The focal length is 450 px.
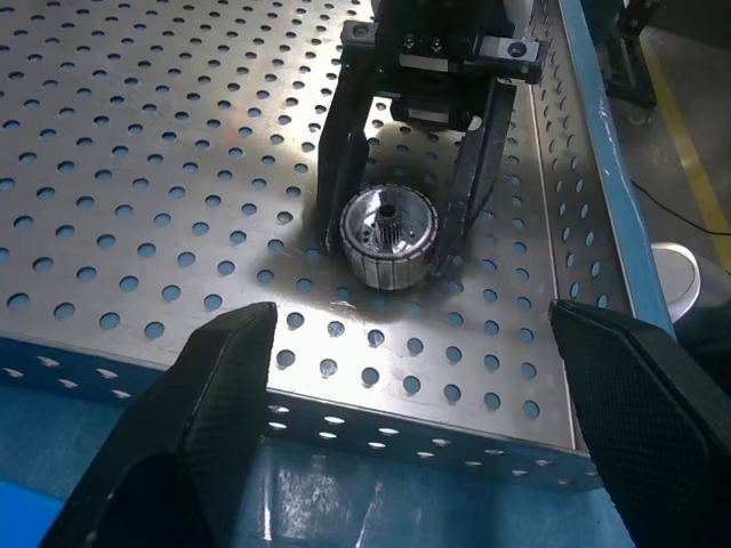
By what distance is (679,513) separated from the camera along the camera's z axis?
62 millimetres

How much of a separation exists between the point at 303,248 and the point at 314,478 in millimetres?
85

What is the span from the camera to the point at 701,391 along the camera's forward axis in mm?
64

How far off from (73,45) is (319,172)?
6.20 inches

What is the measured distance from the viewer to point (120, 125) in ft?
0.65

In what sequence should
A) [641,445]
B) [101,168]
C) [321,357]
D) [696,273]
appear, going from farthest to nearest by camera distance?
[696,273] → [101,168] → [321,357] → [641,445]

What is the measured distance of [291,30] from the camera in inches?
10.35

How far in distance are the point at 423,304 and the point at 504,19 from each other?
10.9 centimetres

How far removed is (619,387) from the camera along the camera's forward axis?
0.08 metres

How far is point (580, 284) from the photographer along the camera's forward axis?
6.94 inches

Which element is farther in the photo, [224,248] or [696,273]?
[696,273]

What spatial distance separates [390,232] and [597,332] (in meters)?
0.09

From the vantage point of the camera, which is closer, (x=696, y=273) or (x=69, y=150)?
(x=69, y=150)

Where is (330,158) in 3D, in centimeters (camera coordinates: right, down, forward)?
(-1.4, -4.7, 17.6)

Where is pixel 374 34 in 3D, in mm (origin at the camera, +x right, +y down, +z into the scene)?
(3, -93, 168)

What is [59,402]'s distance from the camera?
5.22 inches

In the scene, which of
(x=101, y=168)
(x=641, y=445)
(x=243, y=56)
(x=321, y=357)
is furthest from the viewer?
(x=243, y=56)

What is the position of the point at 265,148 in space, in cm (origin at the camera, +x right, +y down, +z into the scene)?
(-4.6, -6.0, 20.5)

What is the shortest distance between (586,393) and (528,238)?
12.8cm

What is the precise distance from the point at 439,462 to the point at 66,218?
6.35 inches

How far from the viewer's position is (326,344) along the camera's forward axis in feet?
0.52

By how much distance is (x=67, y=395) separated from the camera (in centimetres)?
13.3

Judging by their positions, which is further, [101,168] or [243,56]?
[243,56]
